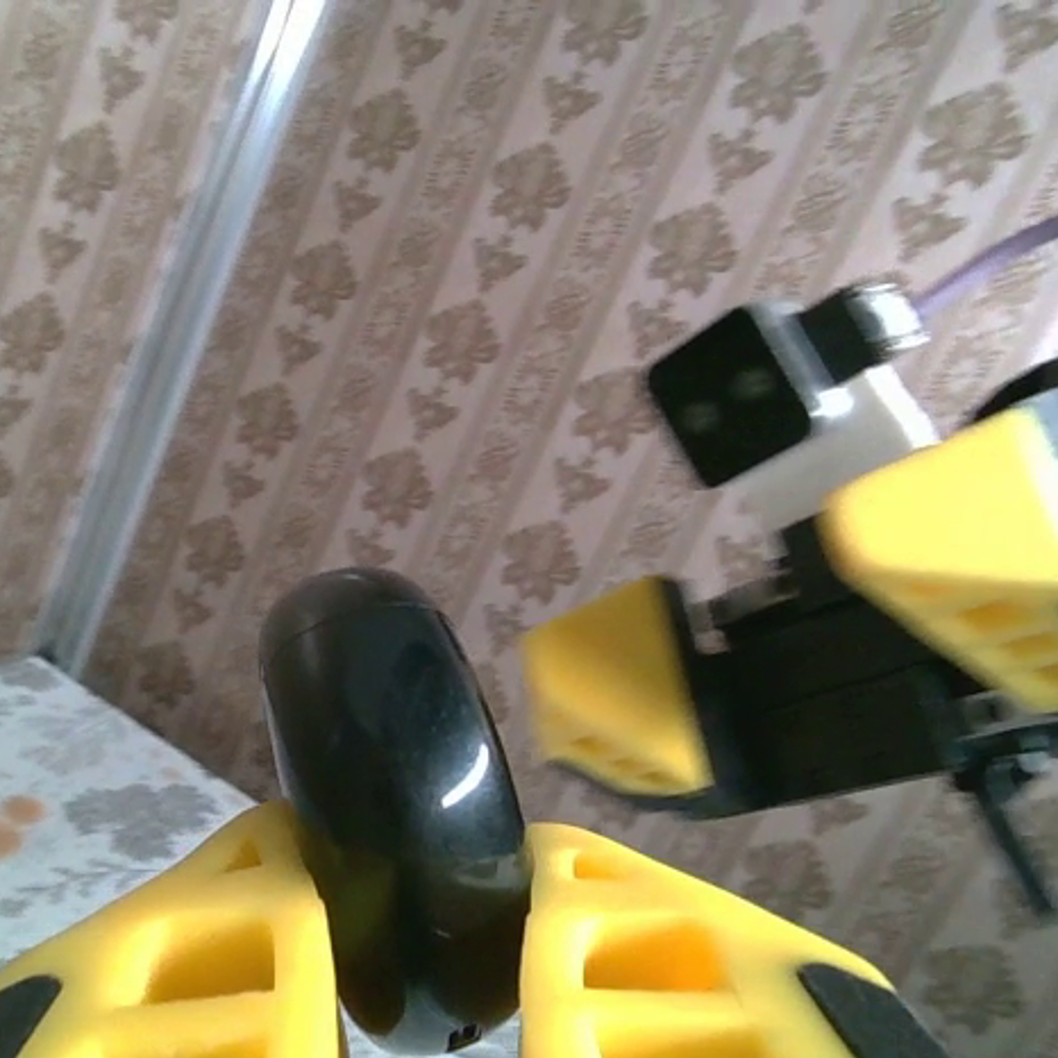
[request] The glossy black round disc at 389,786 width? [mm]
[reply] 19 mm
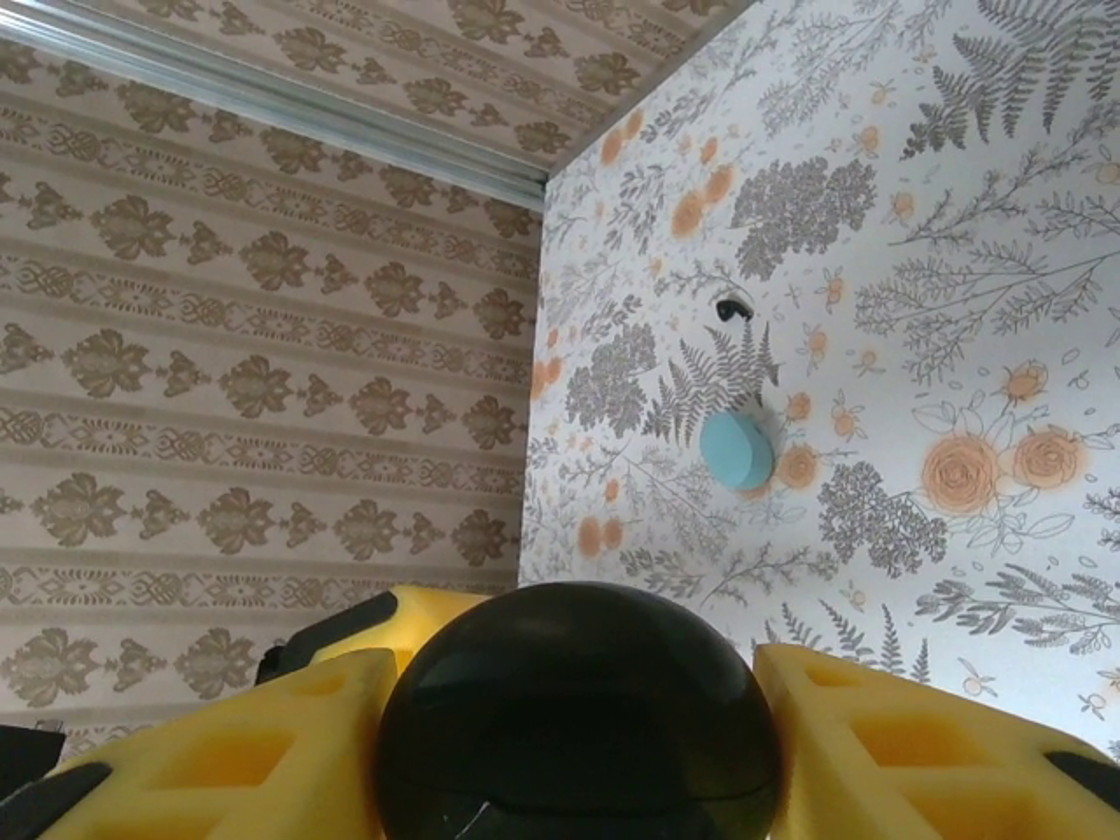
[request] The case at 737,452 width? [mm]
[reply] 45 mm
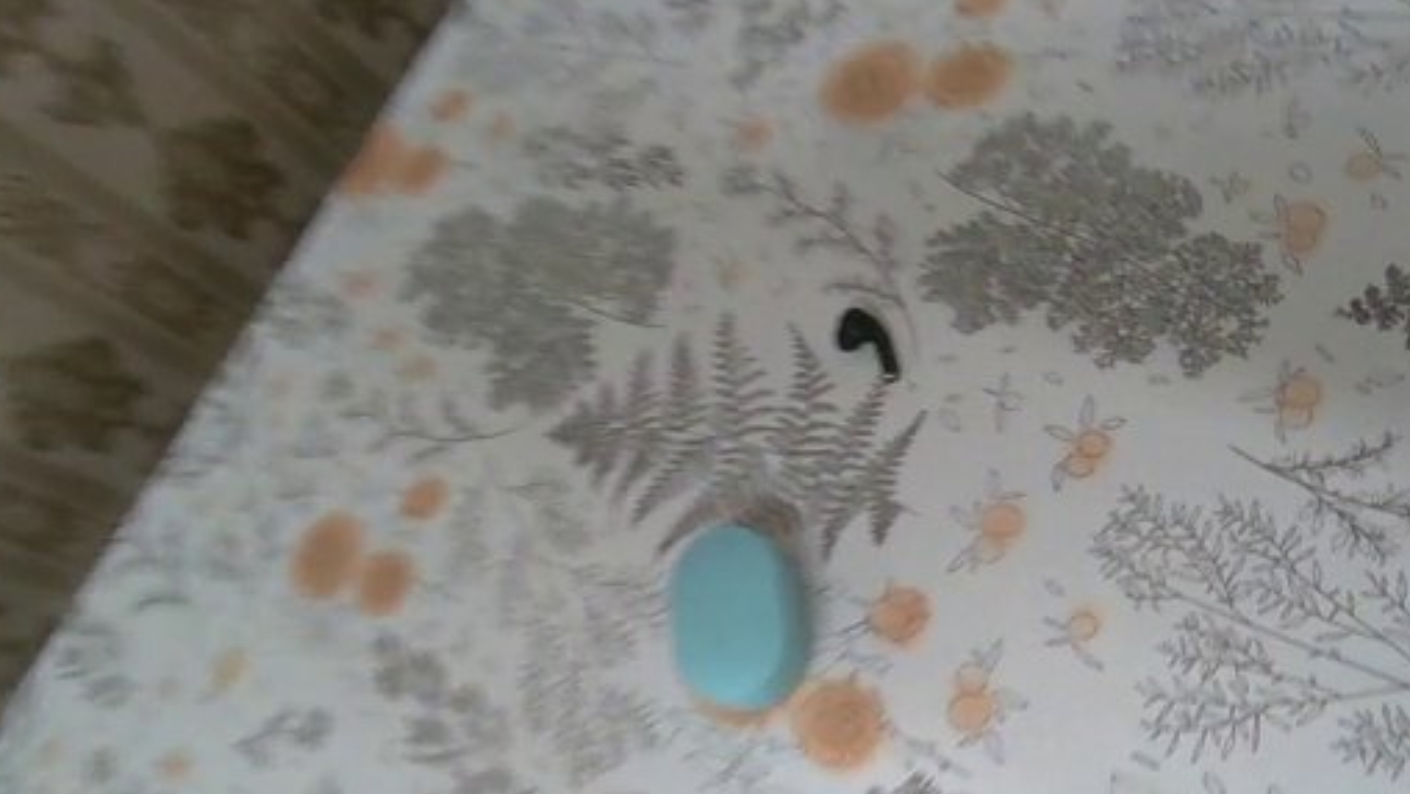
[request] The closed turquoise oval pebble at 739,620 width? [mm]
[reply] 46 mm
